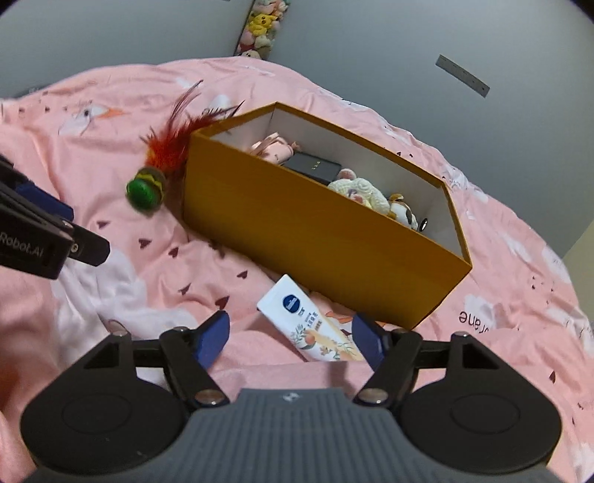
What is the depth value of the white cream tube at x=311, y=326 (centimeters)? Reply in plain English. The depth of the white cream tube at x=311, y=326 is 20.0 centimeters.
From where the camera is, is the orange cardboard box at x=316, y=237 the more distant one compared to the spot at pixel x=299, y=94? Nope
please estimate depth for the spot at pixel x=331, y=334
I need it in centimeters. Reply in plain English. The photo places the spot at pixel x=331, y=334 at a depth of 20.6 centimeters.
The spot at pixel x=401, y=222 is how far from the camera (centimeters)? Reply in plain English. The spot at pixel x=401, y=222 appears at a camera distance of 36.3 centimeters.
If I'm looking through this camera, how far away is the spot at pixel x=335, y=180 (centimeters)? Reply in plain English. The distance from the camera to the spot at pixel x=335, y=180 is 38.4 centimeters.
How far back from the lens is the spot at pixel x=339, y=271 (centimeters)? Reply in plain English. Along the camera's viewing axis, the spot at pixel x=339, y=271 is 26.9 centimeters out.
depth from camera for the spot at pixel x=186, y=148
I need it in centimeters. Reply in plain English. The scene depth at the spot at pixel x=186, y=148 is 26.7 centimeters.
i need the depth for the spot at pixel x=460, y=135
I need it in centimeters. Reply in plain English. The spot at pixel x=460, y=135 has a depth from the camera of 163.7 centimeters.
